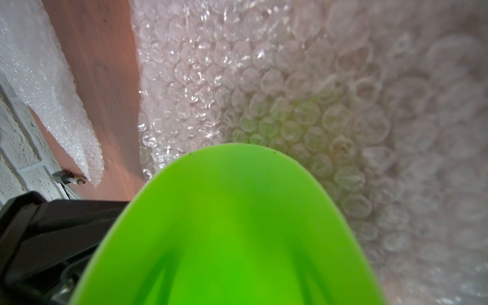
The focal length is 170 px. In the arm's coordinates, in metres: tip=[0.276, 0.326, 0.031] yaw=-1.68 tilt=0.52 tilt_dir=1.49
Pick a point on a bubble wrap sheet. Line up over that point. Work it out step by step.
Bubble wrap sheet: pixel (351, 84)
Going straight down, the gripper lands at: (254, 217)
Offset right in the image ~ 0.032 m
Offset up in the image ~ 0.080 m
Image right, in the arm's axes = (cos(yaw), sin(yaw)) = (cos(-1.68), sin(-1.68)) = (-0.109, -0.994)
Image up, in the arm's axes = (-sin(yaw), cos(yaw)) = (0.994, -0.109)
Move = offset right * image right + offset up * image up = 0.032 * (-0.109, -0.994) + 0.080 * (0.994, -0.109) = (0.076, -0.041) m
Goal = tip + move = (0.276, 0.326) + (0.076, -0.041) = (0.352, 0.285) m
Distance to move = sqrt(0.076**2 + (-0.041)**2) = 0.086 m
Lined up to begin with (within 0.02 m)? 0.086 >= 0.02, so no
